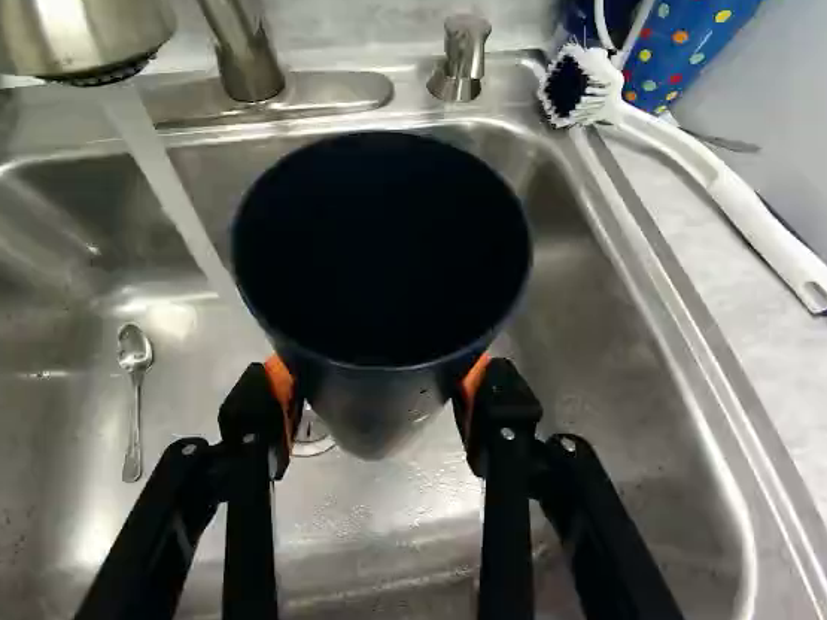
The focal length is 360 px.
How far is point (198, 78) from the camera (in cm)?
34.9
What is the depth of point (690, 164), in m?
0.303
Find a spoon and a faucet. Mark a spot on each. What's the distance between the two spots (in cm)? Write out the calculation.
Spoon: pixel (133, 342), depth ≈ 42.4 cm
Faucet: pixel (73, 12), depth ≈ 8.9 cm
Difference in the image plane ≈ 25.4 cm
Depth difference = 42.4 − 8.9 = 33.5 cm
Straight-line distance = √(difference in the image plane² + depth difference²) = √(25.4² + 33.5²) = 42.0 cm
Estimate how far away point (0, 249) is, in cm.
31.3
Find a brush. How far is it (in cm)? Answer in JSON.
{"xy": [580, 88], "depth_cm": 30.3}
